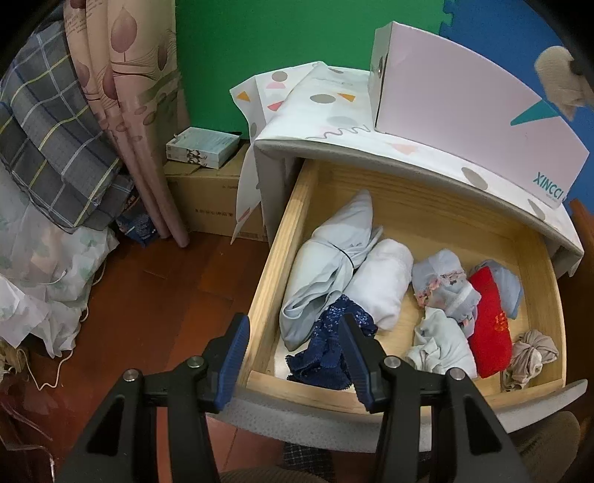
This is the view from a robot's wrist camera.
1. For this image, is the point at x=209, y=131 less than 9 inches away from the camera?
No.
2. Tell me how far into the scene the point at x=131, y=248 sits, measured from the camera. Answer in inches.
26.1
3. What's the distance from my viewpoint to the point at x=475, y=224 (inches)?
11.4
